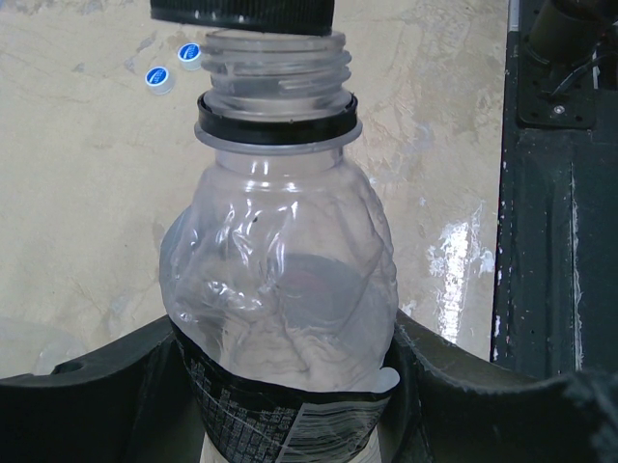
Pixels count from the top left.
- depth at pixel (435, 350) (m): 0.087
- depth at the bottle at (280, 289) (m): 0.068
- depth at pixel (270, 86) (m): 0.062
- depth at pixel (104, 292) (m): 0.370
